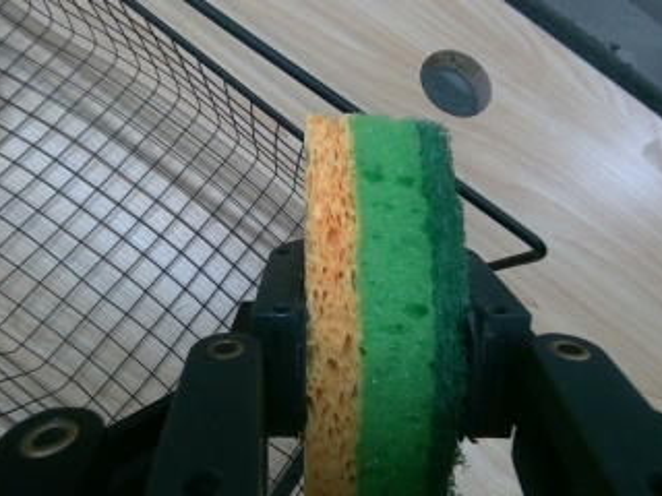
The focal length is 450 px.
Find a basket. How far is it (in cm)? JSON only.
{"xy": [85, 238], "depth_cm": 21.8}
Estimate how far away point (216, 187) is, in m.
0.236
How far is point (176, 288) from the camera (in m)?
0.221
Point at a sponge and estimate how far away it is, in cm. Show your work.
Position in the image: (383, 282)
Opposite edges: (309, 304), (464, 304)
Apparent size = 464 - 309 = 155 px
Physical size ≈ 2.7 cm
Depth = focal length × physical size / apparent size = 450 × 2.7 / 155 = 7.8 cm
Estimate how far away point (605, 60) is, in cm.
113.4
